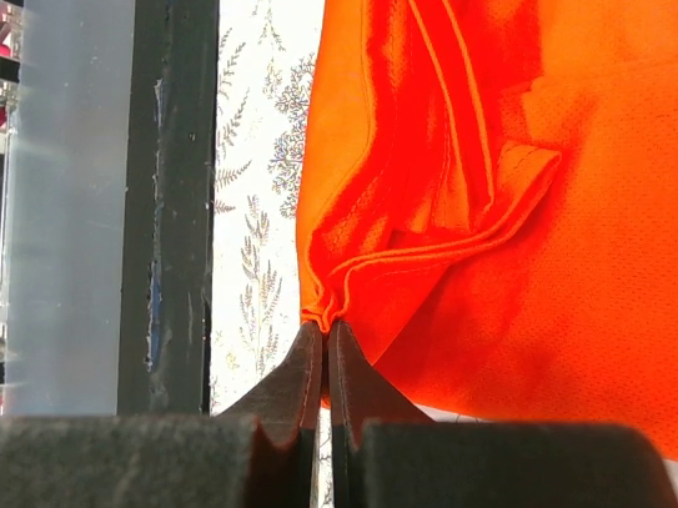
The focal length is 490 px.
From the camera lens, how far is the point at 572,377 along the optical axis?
0.144 meters

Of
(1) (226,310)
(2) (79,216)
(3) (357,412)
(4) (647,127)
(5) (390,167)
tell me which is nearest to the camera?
(3) (357,412)

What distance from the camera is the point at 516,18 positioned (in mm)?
165

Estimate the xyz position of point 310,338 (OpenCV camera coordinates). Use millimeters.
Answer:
(-7, 22, 125)

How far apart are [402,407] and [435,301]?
0.095 m

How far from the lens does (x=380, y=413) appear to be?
0.080m

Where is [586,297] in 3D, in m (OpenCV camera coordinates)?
(0.072, 0.013, 0.143)

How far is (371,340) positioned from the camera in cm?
15.8

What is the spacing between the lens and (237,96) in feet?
0.938

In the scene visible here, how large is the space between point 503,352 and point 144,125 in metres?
0.321

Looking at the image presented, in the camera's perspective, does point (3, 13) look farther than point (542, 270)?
Yes

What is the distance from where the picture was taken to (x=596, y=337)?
0.461ft

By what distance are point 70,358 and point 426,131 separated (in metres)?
0.430

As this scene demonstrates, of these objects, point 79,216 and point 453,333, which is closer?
point 453,333

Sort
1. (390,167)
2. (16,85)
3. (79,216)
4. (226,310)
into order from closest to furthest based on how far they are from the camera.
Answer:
(390,167) → (226,310) → (79,216) → (16,85)

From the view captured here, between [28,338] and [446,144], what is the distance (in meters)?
0.580

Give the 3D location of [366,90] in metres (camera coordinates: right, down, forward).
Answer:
(0.009, -0.052, 0.157)

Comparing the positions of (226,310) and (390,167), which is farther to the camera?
(226,310)

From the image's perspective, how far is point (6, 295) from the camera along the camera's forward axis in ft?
2.126

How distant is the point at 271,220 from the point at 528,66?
5.63 inches

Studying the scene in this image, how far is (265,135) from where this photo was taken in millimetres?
265

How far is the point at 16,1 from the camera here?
68.2cm

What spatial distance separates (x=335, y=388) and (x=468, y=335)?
0.085 m
